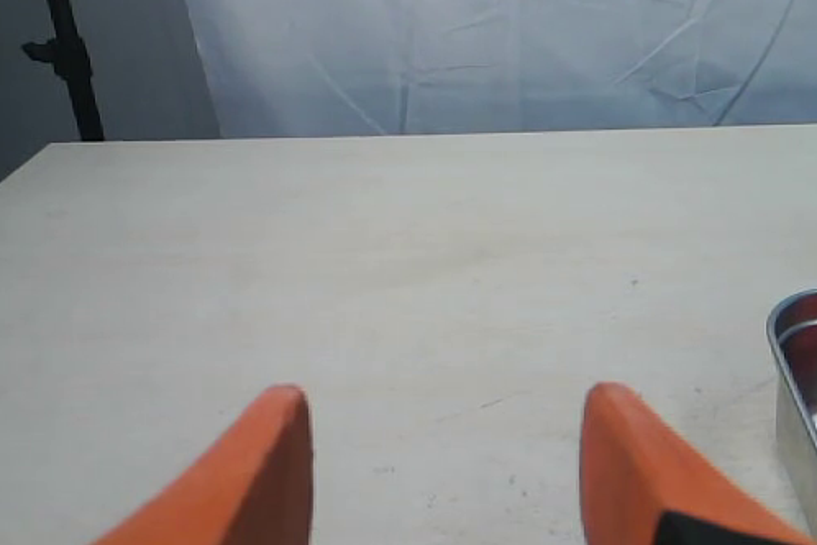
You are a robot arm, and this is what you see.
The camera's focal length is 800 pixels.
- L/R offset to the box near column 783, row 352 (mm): right 153
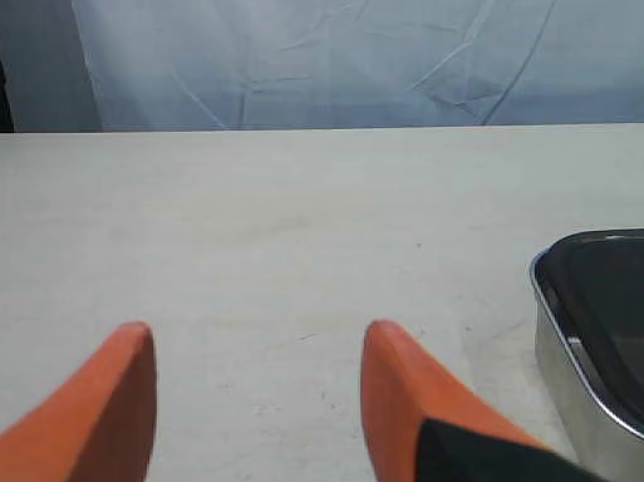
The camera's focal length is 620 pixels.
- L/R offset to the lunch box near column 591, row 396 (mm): right 142
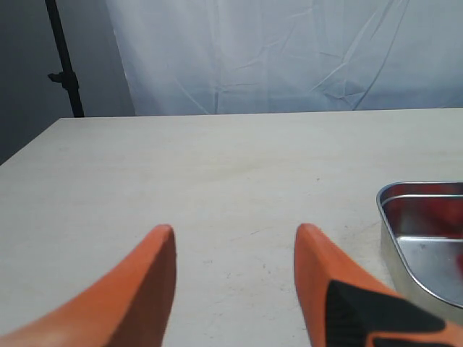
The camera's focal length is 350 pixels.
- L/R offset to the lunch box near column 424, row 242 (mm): right 200
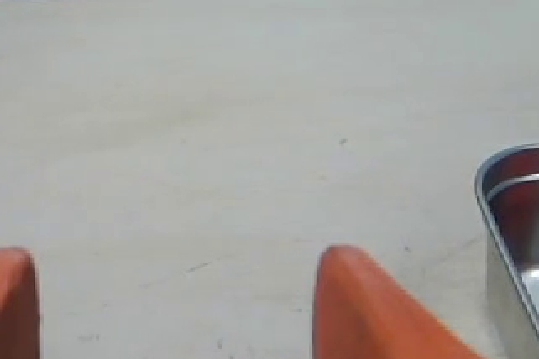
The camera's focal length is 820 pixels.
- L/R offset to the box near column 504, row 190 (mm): right 148
